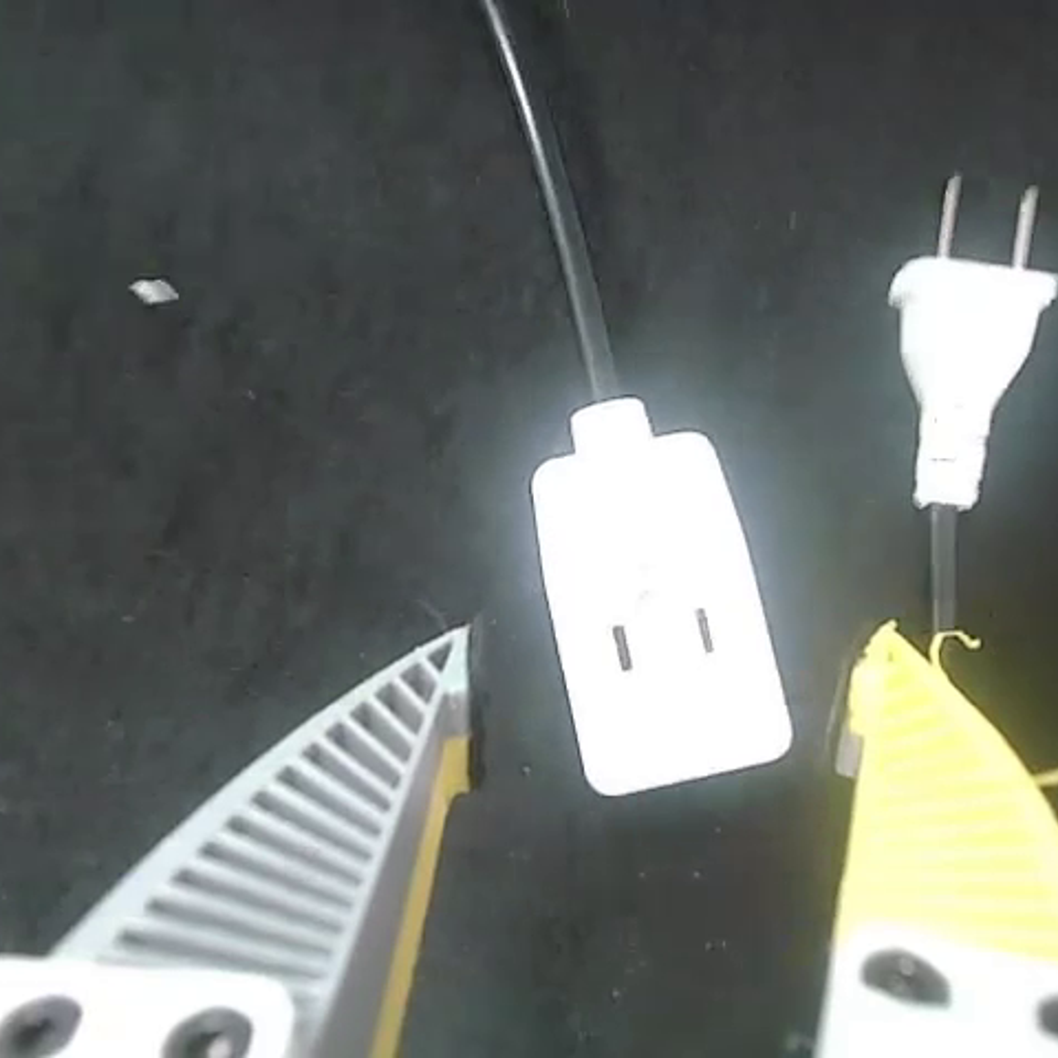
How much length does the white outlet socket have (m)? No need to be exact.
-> 0.06 m
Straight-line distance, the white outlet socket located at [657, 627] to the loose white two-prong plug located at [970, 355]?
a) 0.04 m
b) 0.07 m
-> b)
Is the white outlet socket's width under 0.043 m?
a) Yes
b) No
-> a)
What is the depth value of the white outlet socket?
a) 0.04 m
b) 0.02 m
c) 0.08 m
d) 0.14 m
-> d)
